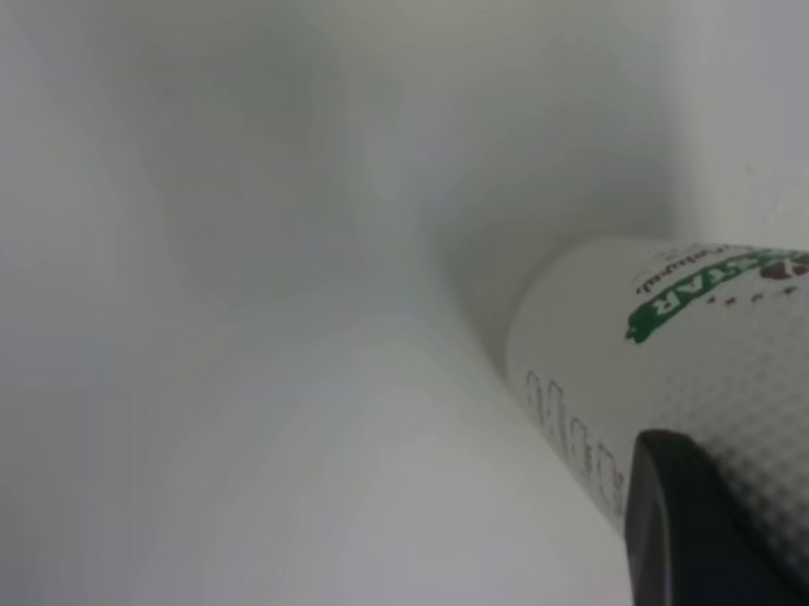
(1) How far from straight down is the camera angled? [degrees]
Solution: about 17 degrees
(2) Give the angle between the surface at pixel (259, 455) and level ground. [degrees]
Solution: about 0 degrees
